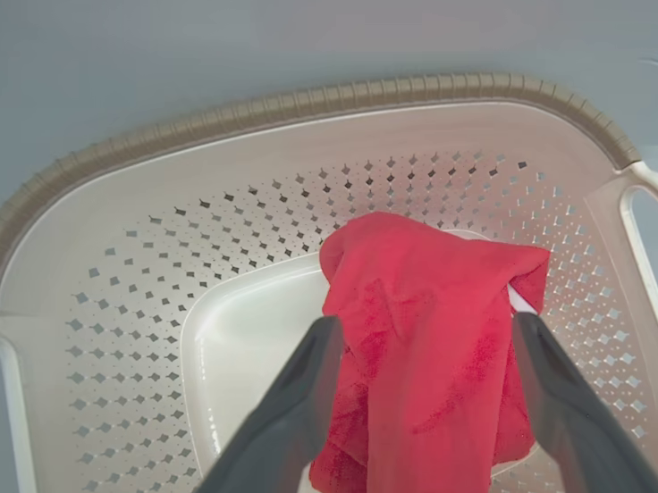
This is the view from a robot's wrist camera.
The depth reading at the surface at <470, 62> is 0.173 m.
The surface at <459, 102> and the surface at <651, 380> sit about 0.139 m from each other.
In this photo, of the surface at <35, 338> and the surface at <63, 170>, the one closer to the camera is the surface at <63, 170>.
